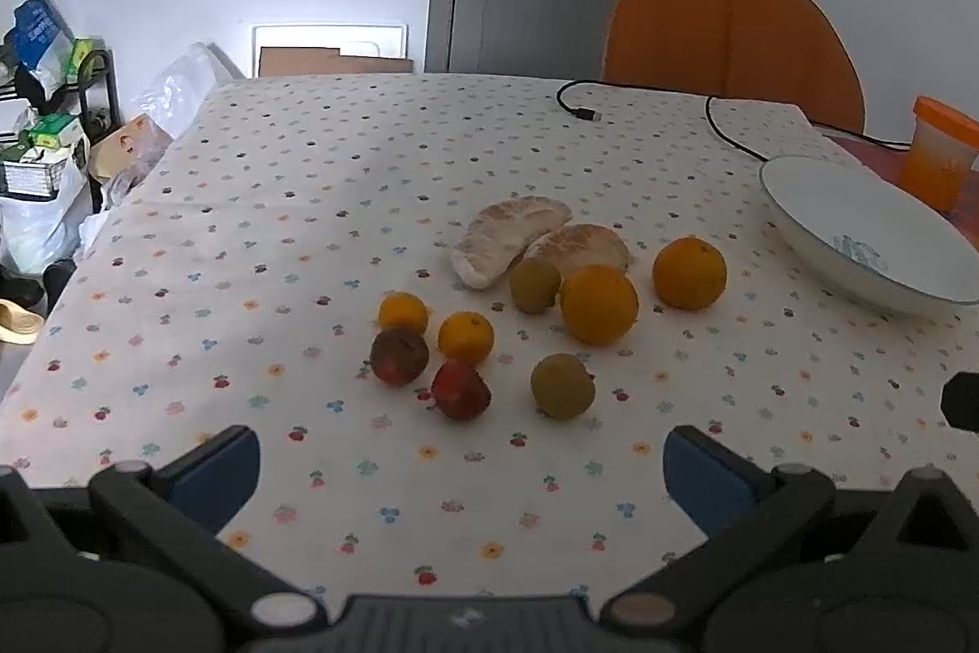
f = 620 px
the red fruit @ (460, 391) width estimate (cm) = 2.1
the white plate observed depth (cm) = 43.5
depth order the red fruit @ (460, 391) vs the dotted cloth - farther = dotted cloth
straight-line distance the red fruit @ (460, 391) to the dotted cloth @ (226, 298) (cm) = 14.0
